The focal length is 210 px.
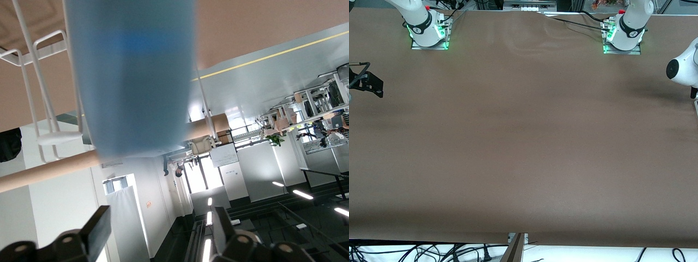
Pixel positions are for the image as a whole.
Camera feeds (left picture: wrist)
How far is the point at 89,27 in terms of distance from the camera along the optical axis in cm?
11.9

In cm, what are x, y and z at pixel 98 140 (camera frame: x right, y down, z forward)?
(-5.1, 0.5, 13.7)

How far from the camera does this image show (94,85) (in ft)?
0.416

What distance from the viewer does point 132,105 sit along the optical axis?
13.1 centimetres

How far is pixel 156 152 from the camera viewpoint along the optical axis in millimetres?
147

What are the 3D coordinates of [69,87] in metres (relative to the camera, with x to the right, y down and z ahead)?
(-0.198, -0.085, 0.390)

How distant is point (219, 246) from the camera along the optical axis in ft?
0.424

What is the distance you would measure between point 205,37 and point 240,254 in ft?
1.106

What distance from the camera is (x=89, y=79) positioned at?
0.413 feet

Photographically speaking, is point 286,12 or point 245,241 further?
point 286,12

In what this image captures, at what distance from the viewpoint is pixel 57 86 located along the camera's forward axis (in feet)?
1.223

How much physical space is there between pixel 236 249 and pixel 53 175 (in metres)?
0.159

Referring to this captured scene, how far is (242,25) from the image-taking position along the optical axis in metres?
0.347

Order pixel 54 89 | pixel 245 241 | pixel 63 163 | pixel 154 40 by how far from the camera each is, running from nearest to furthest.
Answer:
pixel 245 241 < pixel 154 40 < pixel 63 163 < pixel 54 89

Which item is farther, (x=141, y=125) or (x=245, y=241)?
(x=141, y=125)

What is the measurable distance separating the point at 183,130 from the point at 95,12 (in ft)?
0.292

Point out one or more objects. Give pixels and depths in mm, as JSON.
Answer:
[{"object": "wooden rod", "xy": [44, 169], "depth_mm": 181}, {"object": "cup", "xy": [131, 76], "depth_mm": 127}]
